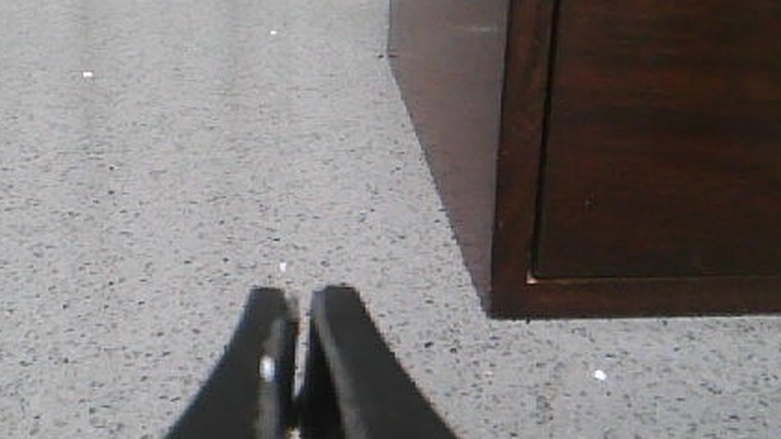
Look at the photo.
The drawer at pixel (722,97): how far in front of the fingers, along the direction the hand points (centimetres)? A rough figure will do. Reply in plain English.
The drawer at pixel (722,97): 14 cm.
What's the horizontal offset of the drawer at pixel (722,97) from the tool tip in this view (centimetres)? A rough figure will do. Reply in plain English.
Looks like 12 cm right.
